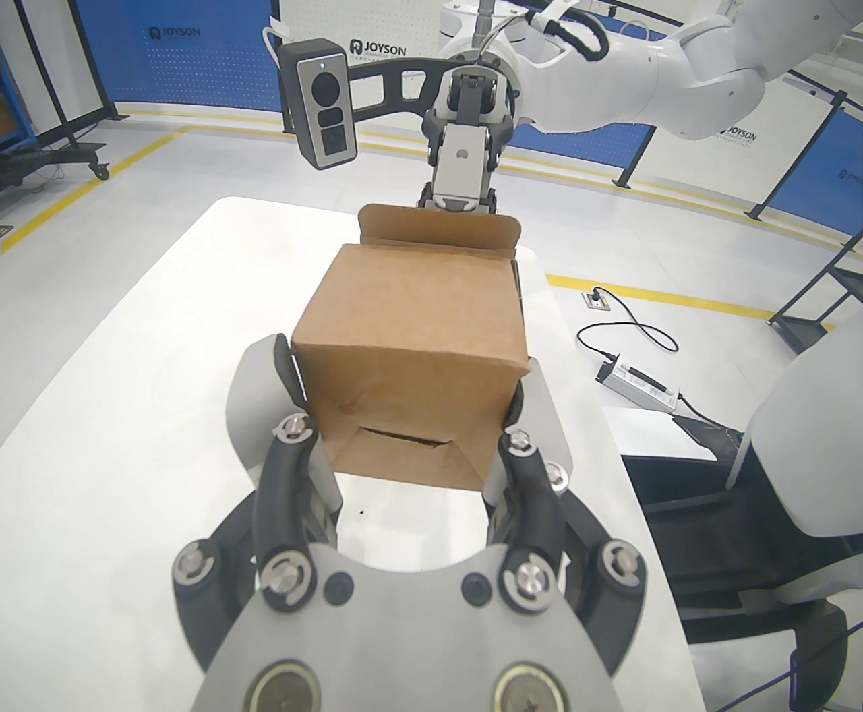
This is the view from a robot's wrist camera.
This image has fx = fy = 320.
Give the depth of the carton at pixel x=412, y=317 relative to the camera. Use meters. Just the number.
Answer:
0.105
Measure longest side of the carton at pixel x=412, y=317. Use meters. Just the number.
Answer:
0.115
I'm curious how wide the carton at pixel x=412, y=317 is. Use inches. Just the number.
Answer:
2.9
